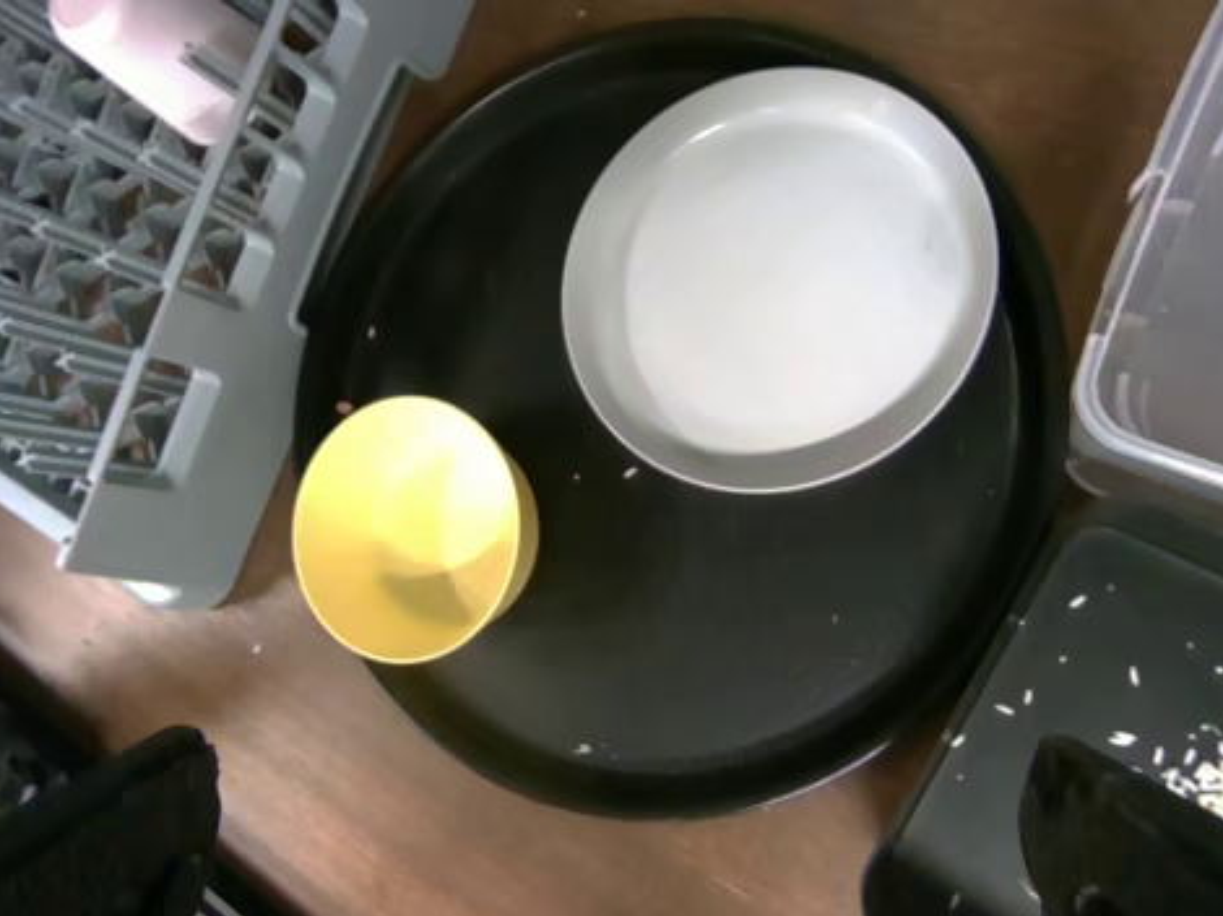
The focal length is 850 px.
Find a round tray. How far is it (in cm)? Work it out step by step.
Position in the image: (740, 633)
Edge pixels: (561, 56), (820, 779)
Apparent size = sqrt((820 - 561)**2 + (779 - 56)**2) = 768 px
Physical size ~ 35.5 cm
Depth = focal length * physical size / apparent size = 850 * 35.5 / 768 = 39.3 cm
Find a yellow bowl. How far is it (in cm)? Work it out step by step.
Position in the image: (417, 542)
Edge pixels: (315, 612), (498, 449)
Apparent size = sqrt((498 - 315)**2 + (612 - 449)**2) = 245 px
Physical size ~ 11.4 cm
Depth = focal length * physical size / apparent size = 850 * 11.4 / 245 = 39.6 cm
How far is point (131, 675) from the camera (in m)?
0.49
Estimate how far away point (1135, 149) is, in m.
0.34
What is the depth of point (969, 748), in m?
0.33
